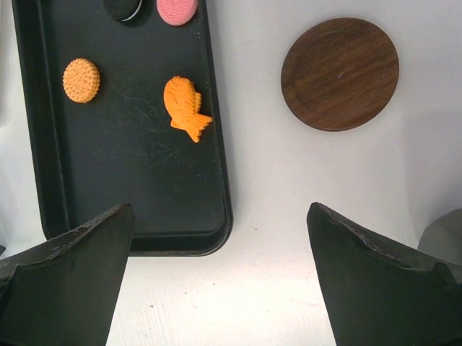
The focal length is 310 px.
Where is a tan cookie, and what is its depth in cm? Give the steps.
Pixel: (82, 76)
Edge pixels: (81, 58), (81, 102)
Apparent span = 102 - 58 = 44 px
True span: about 4.8 cm
Distance = focal length * true span / apparent span = 310 * 4.8 / 44 = 33.8 cm
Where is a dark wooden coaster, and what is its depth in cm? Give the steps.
Pixel: (339, 72)
Edge pixels: (281, 74), (398, 74)
Apparent span = 398 - 281 = 117 px
True span: about 8.8 cm
Distance = focal length * true span / apparent span = 310 * 8.8 / 117 = 23.3 cm
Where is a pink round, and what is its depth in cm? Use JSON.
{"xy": [175, 16], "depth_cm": 29.5}
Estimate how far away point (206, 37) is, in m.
0.273
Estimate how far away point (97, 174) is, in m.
0.356
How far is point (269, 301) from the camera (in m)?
0.289
